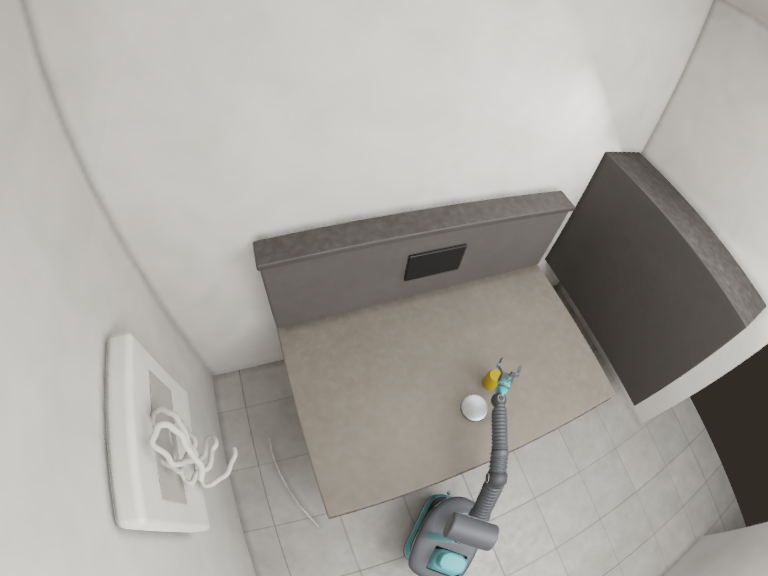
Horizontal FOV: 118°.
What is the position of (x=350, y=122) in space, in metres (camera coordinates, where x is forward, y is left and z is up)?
(1.413, 0.136, 0.671)

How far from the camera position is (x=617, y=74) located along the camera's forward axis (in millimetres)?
1549

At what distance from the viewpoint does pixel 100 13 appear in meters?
0.692

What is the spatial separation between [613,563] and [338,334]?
2.775 metres

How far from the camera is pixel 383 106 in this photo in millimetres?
1399

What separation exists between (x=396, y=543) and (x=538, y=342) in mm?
1631

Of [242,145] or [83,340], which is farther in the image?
[242,145]

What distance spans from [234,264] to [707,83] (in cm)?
306.2

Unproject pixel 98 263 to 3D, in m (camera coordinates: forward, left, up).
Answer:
(1.158, 1.109, 0.095)

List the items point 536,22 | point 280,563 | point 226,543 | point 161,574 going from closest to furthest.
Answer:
point 161,574, point 536,22, point 226,543, point 280,563

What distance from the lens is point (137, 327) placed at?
1.448 metres

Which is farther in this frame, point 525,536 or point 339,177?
point 525,536

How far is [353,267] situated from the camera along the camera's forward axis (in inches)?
75.30

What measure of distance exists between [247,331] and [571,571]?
292.9 centimetres

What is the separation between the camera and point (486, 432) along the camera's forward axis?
1872 mm

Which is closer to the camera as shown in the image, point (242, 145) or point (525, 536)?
point (242, 145)

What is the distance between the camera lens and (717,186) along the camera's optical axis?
5.438 feet

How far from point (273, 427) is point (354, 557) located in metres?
1.085

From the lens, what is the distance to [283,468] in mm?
2325

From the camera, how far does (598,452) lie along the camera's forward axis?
252.1 cm

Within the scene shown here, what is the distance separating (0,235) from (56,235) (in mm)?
305

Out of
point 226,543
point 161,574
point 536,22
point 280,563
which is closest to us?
point 161,574

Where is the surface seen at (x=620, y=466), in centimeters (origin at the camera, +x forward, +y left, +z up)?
(244.3, -197.5, -149.1)
